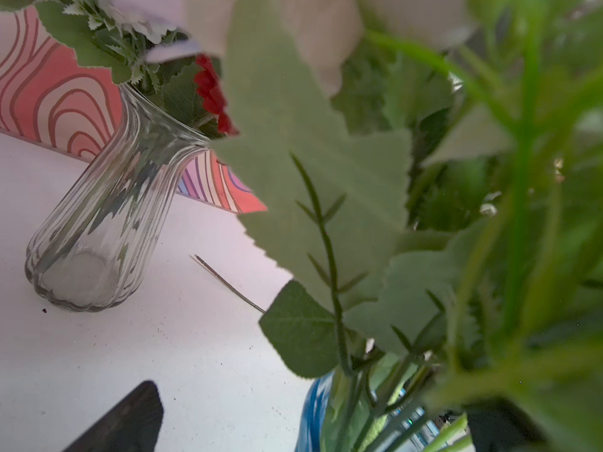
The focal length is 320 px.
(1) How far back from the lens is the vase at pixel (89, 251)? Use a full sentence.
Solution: The distance between the lens and the vase at pixel (89, 251) is 29.0 cm.
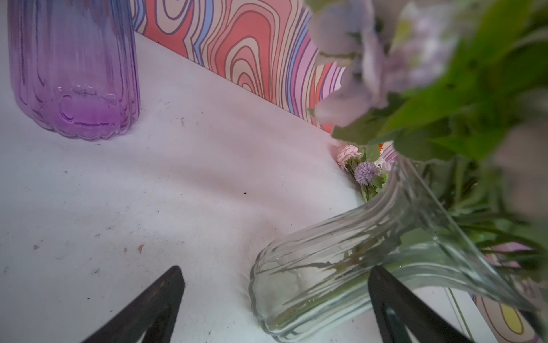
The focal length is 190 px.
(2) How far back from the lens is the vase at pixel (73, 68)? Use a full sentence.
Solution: The distance between the lens and the vase at pixel (73, 68) is 17.2 cm.
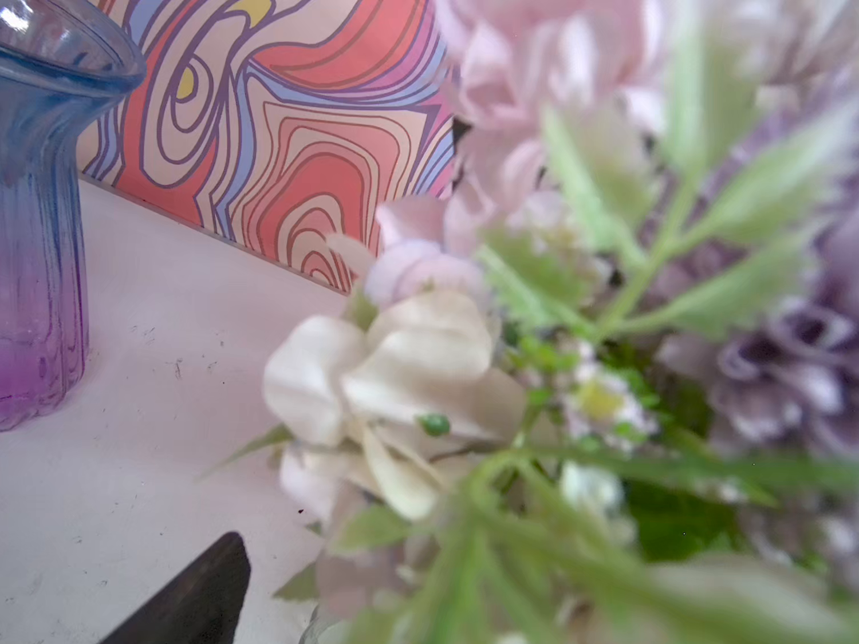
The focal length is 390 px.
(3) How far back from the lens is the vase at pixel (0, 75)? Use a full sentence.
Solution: The distance between the lens and the vase at pixel (0, 75) is 13.0 cm.
